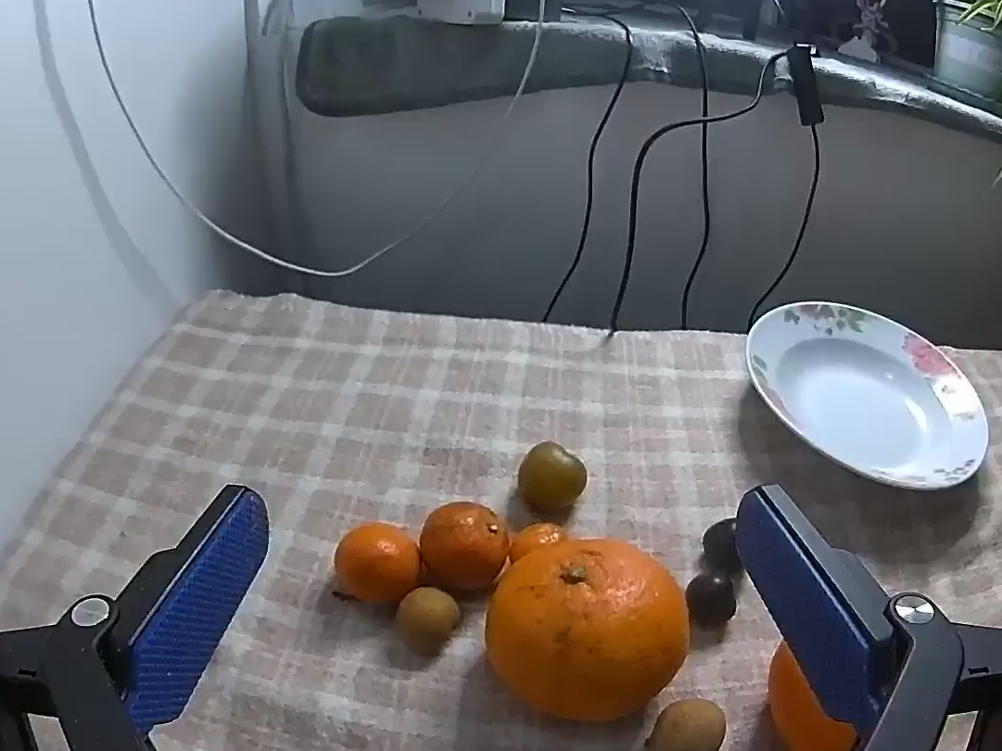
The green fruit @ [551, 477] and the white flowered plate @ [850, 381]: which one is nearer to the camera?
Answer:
green fruit
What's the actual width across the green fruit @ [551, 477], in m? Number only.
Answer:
0.032
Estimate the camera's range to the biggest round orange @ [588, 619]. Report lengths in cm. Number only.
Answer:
16.3
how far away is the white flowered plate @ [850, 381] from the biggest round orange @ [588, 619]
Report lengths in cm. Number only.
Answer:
27.9
